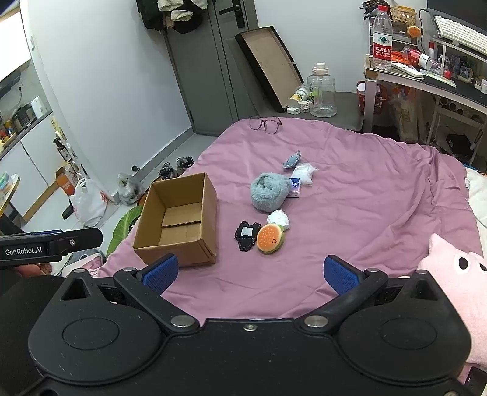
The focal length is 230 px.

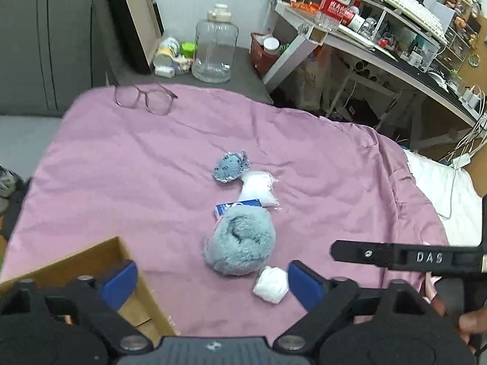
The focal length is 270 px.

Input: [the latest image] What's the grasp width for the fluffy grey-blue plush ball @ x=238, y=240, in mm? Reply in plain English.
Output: Close to 75 mm.
